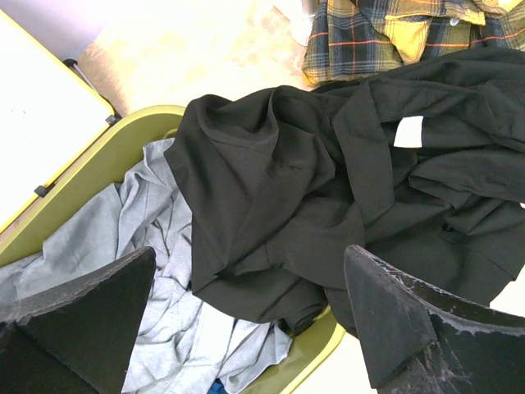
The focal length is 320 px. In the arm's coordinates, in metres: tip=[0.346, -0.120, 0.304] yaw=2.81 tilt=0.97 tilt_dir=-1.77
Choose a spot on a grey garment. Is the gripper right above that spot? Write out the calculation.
Grey garment: pixel (156, 213)
Where the gripper would land: (281, 247)
Offset right in the image: about -0.154 m
Offset up in the image: about 0.036 m
Image right, in the arm's axes = (cos(yaw), sin(yaw)) = (cos(2.81), sin(2.81)) = (-0.946, 0.326)
Image up, in the arm's axes = (-sin(yaw), cos(yaw)) = (-0.326, -0.946)
Move = offset right * image right + offset up * image up = -0.154 * (-0.946, 0.326) + 0.036 * (-0.326, -0.946) = (0.134, -0.084) m
Goal = tip + move = (0.346, -0.120) + (0.134, -0.084) = (0.480, -0.204) m
Distance to move = sqrt(0.134^2 + (-0.084)^2) = 0.158 m
Lined up (within 0.02 m)? 0.158 >= 0.02, so no
